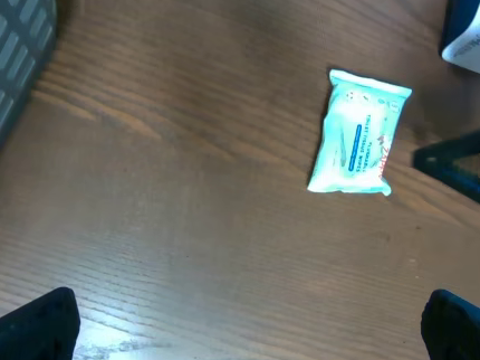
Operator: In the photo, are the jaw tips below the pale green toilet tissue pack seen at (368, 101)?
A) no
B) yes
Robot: B
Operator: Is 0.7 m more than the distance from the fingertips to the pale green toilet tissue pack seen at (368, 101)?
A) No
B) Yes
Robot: B
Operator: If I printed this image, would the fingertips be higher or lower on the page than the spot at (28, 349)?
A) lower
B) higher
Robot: B
